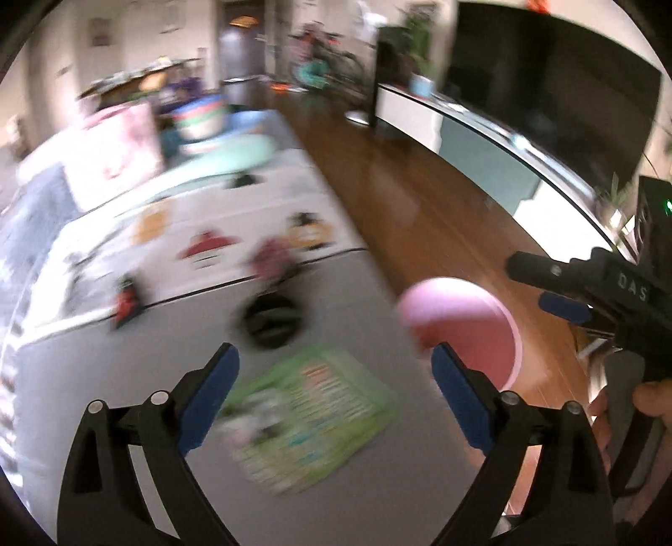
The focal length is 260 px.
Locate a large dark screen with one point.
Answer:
(555,88)

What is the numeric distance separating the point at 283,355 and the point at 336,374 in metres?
0.05

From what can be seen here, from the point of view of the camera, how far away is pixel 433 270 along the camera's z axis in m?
0.86

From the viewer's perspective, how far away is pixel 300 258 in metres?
0.30

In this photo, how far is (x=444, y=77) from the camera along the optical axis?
101.7 cm

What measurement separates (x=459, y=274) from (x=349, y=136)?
1.32 metres

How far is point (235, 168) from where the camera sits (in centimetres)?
42.2

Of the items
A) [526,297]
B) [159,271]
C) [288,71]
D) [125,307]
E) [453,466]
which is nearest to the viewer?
[453,466]

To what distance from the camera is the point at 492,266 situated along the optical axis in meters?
0.89

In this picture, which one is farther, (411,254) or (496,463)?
(411,254)

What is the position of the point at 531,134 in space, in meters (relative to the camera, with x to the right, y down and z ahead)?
(0.811, -0.582, 0.727)

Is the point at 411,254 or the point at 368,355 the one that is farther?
the point at 411,254

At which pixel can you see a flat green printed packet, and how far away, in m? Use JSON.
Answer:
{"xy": [309, 416], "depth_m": 0.179}

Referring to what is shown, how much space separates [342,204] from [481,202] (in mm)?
768

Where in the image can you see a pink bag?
(122,147)

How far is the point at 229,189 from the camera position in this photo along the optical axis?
391 millimetres

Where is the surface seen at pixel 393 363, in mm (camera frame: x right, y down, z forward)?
(52, 81, 222)

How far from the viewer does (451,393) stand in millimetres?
84

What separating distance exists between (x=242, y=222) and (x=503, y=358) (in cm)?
48.4

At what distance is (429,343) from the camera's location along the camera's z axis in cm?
59.7
